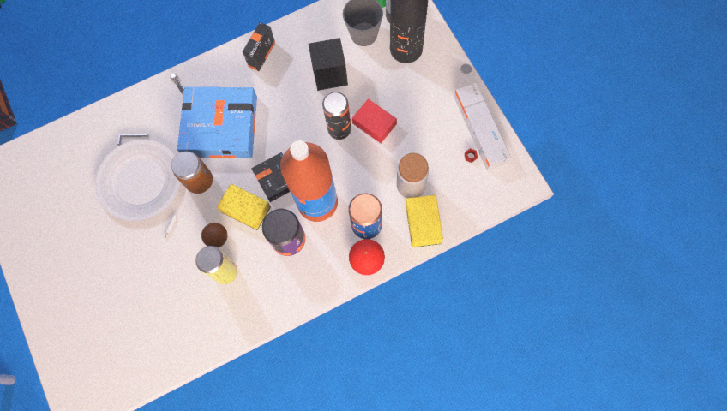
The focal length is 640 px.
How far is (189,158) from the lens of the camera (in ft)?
4.239

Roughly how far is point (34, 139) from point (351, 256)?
77.2 cm

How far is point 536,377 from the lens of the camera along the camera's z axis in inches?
72.83

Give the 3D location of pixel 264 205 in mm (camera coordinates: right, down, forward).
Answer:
(-208, -1, 1333)

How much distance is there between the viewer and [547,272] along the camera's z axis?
1935 millimetres

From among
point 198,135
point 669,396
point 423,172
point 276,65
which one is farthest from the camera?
point 669,396

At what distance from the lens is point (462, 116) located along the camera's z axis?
1.411m

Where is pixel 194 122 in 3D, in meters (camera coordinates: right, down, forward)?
(-0.367, -0.181, 1.378)

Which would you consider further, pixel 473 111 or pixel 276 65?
pixel 276 65

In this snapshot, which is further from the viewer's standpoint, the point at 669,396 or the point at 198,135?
the point at 669,396

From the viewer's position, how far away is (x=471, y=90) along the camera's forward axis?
1.388 m

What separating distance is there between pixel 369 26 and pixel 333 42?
5.99 inches

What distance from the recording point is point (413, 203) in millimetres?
1321

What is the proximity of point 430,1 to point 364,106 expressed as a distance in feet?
1.068

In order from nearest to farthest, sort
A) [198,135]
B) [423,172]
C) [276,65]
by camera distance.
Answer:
[423,172] < [198,135] < [276,65]

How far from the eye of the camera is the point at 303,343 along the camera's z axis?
6.225 feet

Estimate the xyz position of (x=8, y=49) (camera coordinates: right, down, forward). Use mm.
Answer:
(-1237, -545, 2214)

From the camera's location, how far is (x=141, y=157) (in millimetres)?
1404

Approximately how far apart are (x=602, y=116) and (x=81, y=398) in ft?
5.594

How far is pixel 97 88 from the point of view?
2160 mm

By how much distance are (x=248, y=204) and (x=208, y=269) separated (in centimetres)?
19.1

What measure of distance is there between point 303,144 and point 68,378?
0.700 m

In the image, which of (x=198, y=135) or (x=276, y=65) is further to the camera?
(x=276, y=65)
